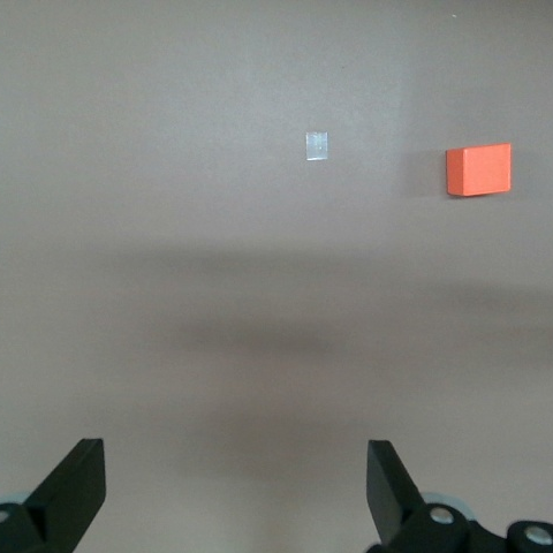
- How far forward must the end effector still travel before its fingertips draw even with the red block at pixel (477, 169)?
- 313 mm
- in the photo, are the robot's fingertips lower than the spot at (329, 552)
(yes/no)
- no
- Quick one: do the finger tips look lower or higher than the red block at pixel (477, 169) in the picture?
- lower
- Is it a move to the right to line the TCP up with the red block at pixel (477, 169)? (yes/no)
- yes
